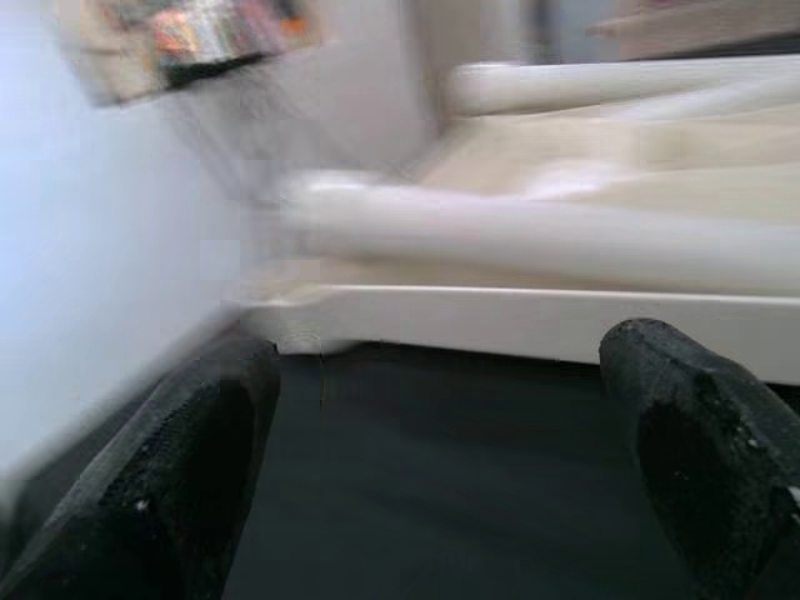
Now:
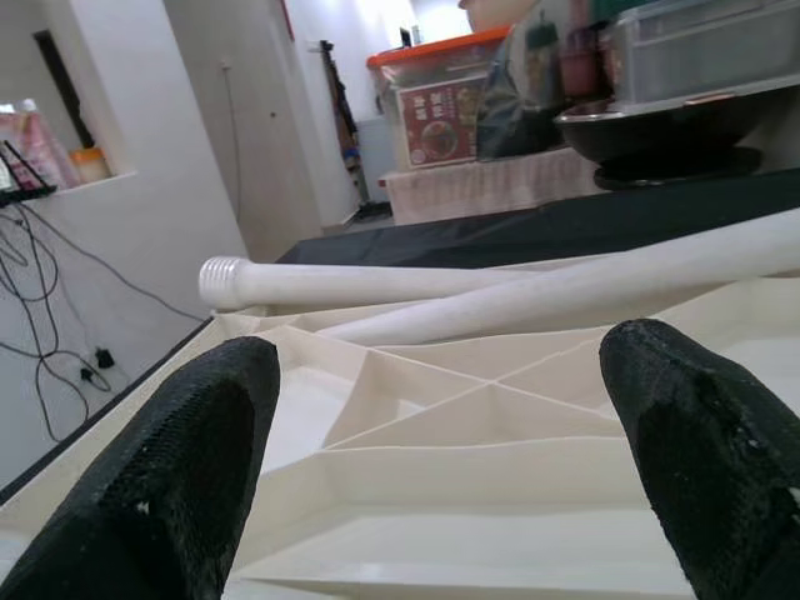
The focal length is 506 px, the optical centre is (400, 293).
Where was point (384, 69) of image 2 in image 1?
out of view
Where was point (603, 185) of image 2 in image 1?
out of view
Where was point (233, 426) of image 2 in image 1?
on the gripper
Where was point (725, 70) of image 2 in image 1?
out of view
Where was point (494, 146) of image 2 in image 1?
out of view
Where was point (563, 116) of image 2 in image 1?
out of view
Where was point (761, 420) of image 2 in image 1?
on the gripper
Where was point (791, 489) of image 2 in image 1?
on the gripper
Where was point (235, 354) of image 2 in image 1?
on the gripper
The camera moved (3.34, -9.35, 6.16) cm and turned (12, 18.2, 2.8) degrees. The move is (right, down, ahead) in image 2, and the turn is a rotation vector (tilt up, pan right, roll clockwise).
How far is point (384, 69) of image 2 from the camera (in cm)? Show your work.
Match in image 1: out of view, so can't triangulate
Depth ≈ 112.3 cm
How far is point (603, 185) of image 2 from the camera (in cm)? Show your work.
Match in image 1: out of view, so can't triangulate
Depth ≈ 87.1 cm
